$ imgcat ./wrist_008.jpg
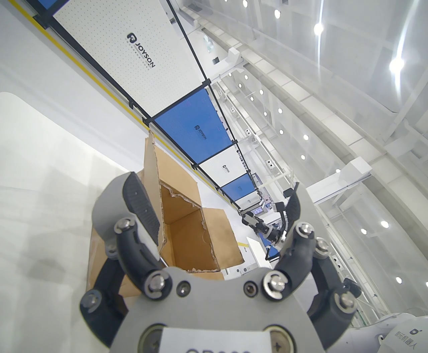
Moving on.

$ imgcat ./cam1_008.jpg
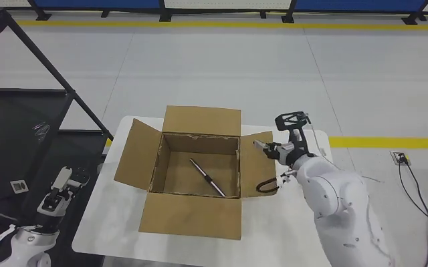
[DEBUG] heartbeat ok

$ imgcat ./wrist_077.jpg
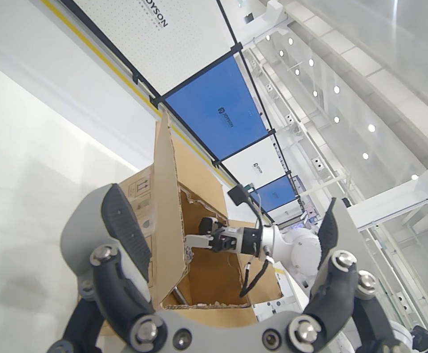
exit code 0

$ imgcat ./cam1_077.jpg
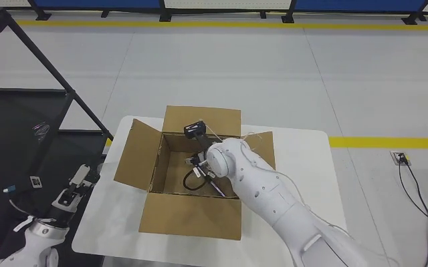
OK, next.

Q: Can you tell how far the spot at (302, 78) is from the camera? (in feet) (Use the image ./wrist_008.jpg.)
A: The camera is 18.5 ft from the spot at (302, 78).
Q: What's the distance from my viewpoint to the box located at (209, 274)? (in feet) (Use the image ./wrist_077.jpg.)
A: 1.8 ft, roughly.
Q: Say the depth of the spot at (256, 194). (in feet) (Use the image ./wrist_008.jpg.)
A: I'd estimate 19.4 ft.
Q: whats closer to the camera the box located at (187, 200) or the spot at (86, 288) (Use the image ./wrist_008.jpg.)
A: That's the spot at (86, 288).
